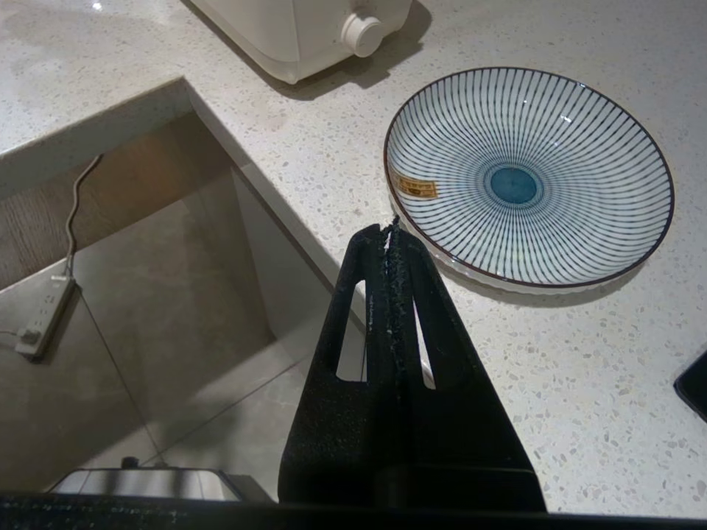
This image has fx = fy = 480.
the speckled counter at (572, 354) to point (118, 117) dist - 38 centimeters.
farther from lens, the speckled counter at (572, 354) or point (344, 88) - Point (344, 88).
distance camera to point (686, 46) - 43 centimeters.
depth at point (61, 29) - 42 centimeters.
